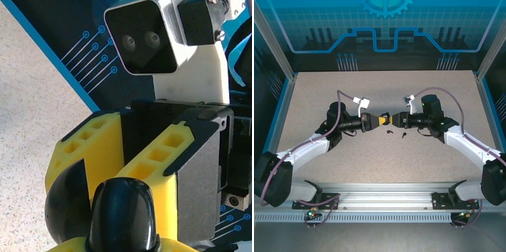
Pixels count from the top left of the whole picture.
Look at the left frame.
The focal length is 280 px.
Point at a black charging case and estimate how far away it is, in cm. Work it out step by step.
Location: (121, 211)
Endpoints: (86, 250), (158, 250)
Apparent size = 158 - 86 = 72 px
True size ≈ 2.0 cm
Depth = focal length · true size / apparent size = 280 · 2.0 / 72 = 7.8 cm
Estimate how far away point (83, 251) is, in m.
0.079
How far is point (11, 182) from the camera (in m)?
0.378
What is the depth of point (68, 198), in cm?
11.2
